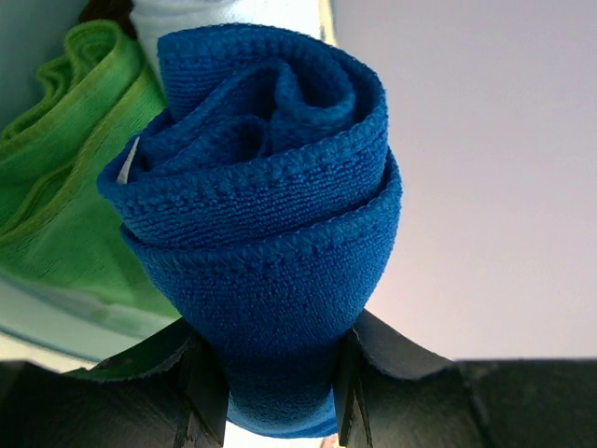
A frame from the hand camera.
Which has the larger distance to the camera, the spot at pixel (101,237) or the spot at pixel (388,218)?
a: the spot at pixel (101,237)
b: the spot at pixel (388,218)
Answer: a
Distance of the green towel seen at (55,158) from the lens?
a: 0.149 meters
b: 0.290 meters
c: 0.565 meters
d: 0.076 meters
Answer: a
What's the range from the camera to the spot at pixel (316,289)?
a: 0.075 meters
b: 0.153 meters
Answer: a
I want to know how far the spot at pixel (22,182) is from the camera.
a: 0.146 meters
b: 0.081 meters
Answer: a
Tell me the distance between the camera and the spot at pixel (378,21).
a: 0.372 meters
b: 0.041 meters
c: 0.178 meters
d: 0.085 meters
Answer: a
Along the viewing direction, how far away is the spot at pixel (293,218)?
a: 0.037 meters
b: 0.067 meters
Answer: b
